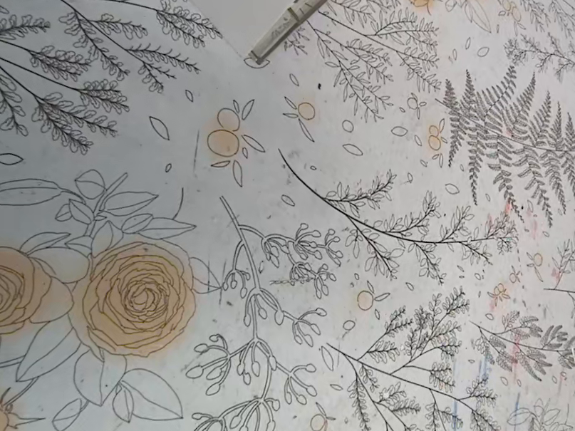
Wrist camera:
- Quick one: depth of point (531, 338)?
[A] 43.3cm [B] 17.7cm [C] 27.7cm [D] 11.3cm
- C
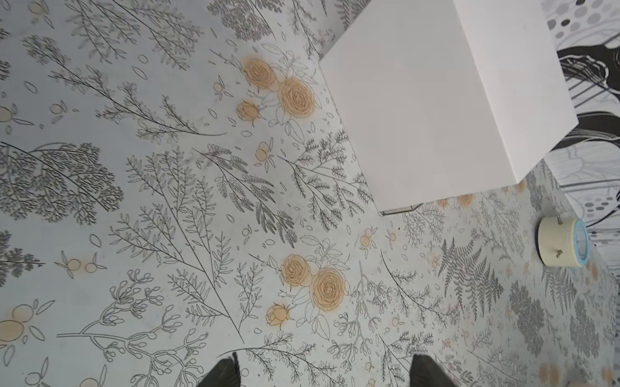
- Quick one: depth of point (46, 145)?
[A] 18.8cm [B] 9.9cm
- A
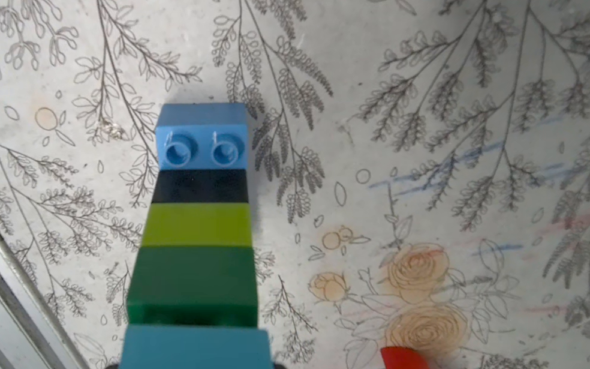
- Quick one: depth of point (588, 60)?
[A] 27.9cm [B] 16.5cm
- B
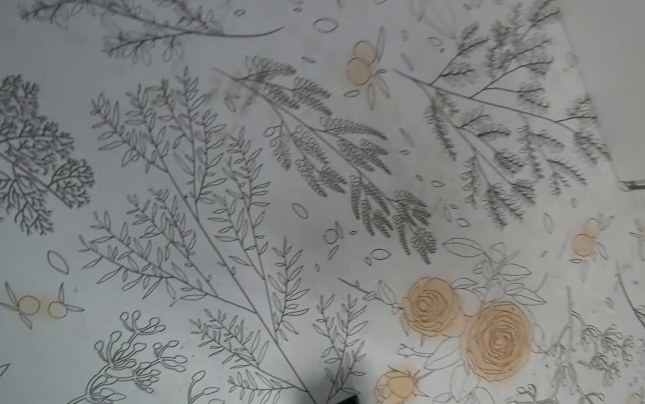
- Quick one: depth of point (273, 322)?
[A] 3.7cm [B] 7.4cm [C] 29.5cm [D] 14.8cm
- D
